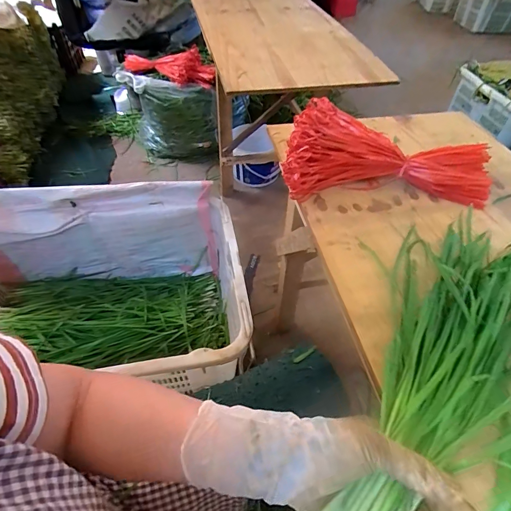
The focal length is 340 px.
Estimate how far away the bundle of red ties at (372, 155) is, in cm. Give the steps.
Edges: (286, 150), (490, 158)
Actual span: about 34.3 cm
Apparent span = sqrt((490 - 286)^2 + (158 - 150)^2) = 204 px
Depth = focal length * actual span / apparent span = 340 * 34.3 / 204 = 57.2 cm
